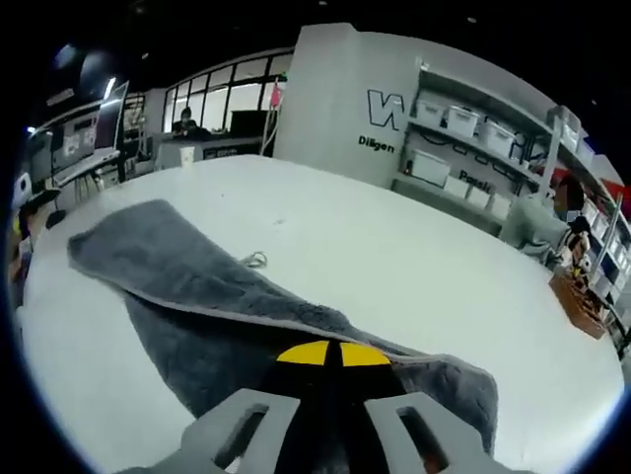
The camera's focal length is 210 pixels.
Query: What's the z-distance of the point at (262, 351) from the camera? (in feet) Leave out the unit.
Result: 0.5
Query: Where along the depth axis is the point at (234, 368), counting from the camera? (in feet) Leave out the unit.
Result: 0.5
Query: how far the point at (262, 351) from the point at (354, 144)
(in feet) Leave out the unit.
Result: 8.6
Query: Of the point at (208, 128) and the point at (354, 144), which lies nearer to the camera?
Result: point at (354, 144)
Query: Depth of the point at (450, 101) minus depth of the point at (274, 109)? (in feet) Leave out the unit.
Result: -2.0
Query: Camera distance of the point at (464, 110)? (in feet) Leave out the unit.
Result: 3.9
